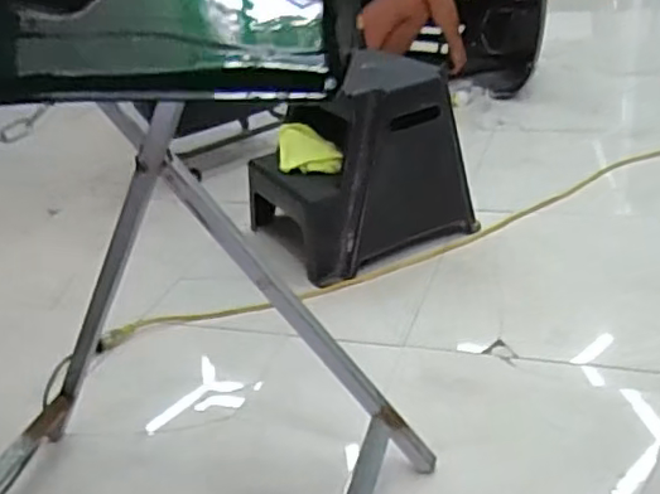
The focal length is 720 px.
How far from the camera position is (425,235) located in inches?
66.01

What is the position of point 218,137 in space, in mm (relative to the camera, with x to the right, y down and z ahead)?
(-389, -383, 2538)

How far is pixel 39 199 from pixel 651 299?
175.1 centimetres

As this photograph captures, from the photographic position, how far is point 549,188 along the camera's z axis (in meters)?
1.94

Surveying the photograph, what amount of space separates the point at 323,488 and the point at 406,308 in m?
0.48

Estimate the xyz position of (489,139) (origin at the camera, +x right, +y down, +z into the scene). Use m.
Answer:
(0.515, -0.349, 2.315)

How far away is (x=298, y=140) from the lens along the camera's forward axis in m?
1.80

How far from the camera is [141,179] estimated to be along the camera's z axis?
3.149 ft

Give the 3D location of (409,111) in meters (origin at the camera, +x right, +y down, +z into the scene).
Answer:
(0.173, -0.295, 1.558)

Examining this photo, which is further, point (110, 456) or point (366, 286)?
point (366, 286)

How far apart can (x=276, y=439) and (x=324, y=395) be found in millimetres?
120

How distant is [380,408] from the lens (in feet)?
3.49

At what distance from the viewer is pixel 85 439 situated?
4.208ft

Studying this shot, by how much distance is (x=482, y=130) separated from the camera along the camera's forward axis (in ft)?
7.84

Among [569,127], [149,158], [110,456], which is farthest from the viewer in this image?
[569,127]

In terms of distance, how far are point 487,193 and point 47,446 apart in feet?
4.21

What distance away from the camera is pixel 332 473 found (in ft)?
3.77

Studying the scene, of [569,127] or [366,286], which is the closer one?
[366,286]

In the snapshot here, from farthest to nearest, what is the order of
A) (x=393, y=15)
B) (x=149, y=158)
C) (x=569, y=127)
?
(x=393, y=15), (x=569, y=127), (x=149, y=158)

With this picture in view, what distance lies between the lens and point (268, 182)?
1734 mm

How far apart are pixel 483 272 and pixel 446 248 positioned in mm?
110

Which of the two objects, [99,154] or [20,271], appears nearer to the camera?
[20,271]

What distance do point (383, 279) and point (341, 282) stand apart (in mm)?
98
